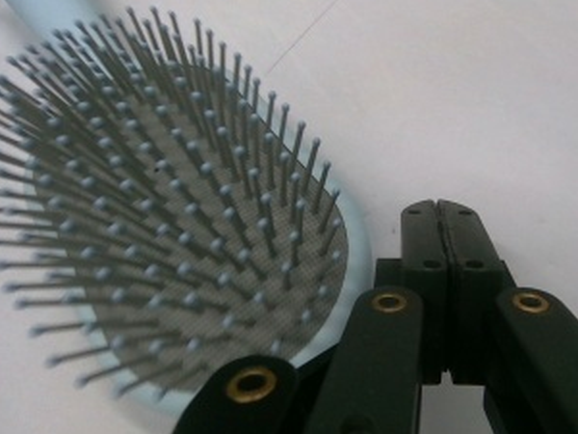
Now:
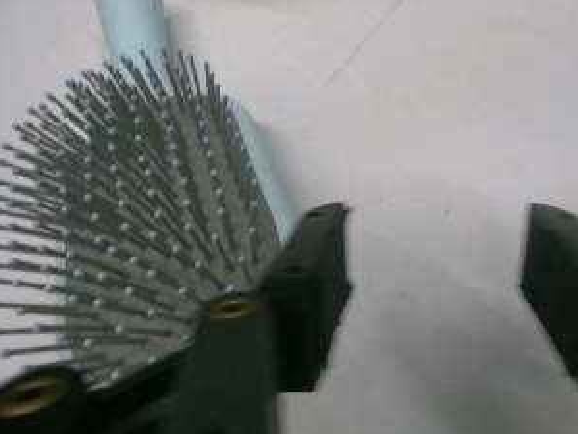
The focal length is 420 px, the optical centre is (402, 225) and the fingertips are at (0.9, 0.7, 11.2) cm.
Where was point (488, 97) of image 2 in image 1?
[445, 99]
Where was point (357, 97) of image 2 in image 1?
[301, 89]
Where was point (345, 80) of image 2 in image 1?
[289, 68]
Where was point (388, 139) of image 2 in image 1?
[333, 142]
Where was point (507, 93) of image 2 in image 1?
[465, 96]
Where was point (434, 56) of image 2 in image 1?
[389, 48]
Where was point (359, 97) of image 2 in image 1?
[303, 89]
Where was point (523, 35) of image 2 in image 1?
[486, 32]
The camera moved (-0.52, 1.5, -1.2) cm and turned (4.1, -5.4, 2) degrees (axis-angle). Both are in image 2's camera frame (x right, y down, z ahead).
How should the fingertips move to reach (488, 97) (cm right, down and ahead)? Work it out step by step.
In image 1: (445, 99)
Lens distortion: small
With the camera's turn undone = (445, 99) rotated by (-4.1, 5.4, -2) degrees = (480, 128)
Parallax in y = 128 - 97 = 31 px
Pixels from centre = 128 - 225 = -97 px
Depth = (focal length * move down - pixels from centre * move ahead) / parallax = (420 * 1.5 - (-97) * (-1.2)) / 31 = (630 - 116.4) / 31 = 513.6 / 31 = 16.6 cm
Right of the camera = (x - centre x) * depth / focal length = (488 - 402) * 16.6 / 420 = 3.4 cm
Down from the camera = (y - centre y) * depth / focal length = (97 - 225) * 16.6 / 420 = -5.1 cm
Offset = (right, down, depth) - fingertips = (3.4, -5.1, 16.6) - (0.9, 0.7, 11.2) = (2.5, -5.8, 5.4) cm
Between the fingers? no
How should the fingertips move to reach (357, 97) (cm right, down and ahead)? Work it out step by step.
In image 1: (301, 89)
Lens distortion: small
With the camera's turn undone = (301, 89) rotated by (-4.1, 5.4, -2) degrees = (340, 126)
Parallax in y = 126 - 97 = 29 px
Pixels from centre = 126 - 225 = -99 px
Depth = (focal length * move down - pixels from centre * move ahead) / parallax = (420 * 1.5 - (-99) * (-1.2)) / 29 = (630 - 118.8) / 29 = 511.2 / 29 = 17.6 cm
Right of the camera = (x - centre x) * depth / focal length = (357 - 402) * 17.6 / 420 = -1.9 cm
Down from the camera = (y - centre y) * depth / focal length = (97 - 225) * 17.6 / 420 = -5.4 cm
Offset = (right, down, depth) - fingertips = (-1.9, -5.4, 17.6) - (0.9, 0.7, 11.2) = (-2.8, -6.1, 6.4) cm
Between the fingers? no
